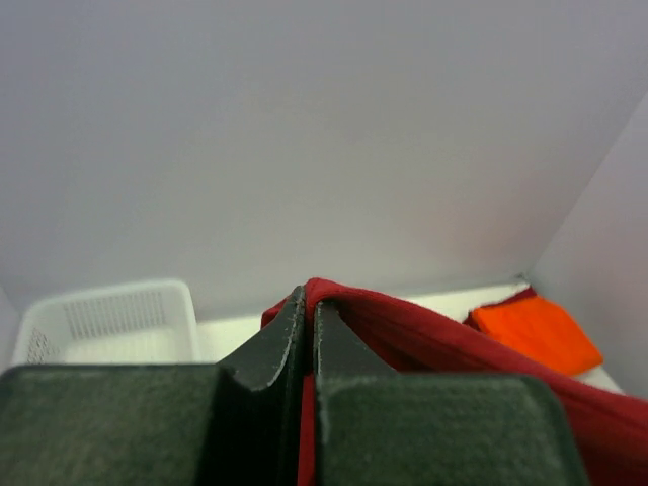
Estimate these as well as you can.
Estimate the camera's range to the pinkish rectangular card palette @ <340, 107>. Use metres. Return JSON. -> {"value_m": null}
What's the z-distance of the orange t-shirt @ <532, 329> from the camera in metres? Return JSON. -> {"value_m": 0.862}
